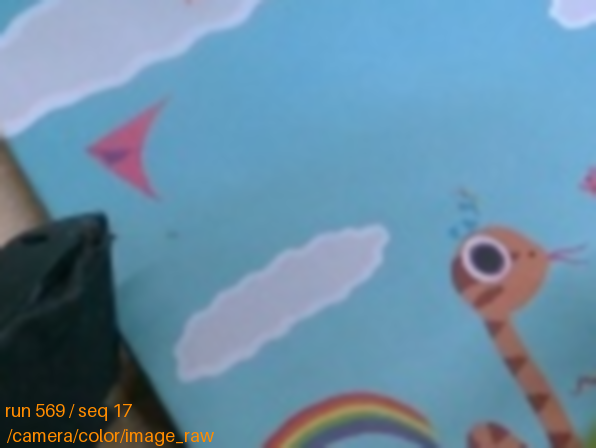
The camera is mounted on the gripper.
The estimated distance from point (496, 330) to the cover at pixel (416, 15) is 4.7 cm.
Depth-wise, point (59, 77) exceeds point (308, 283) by 2.3 cm.
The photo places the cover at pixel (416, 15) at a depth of 11.2 cm.
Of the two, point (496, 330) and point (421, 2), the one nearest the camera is point (496, 330).
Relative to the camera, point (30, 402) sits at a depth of 7.0 cm.
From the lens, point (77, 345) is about 7.9 cm away.
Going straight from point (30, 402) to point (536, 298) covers 5.8 cm.
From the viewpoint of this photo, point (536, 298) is 9.4 cm away.
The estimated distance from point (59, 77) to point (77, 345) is 5.2 cm.
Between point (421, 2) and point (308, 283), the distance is 4.8 cm.
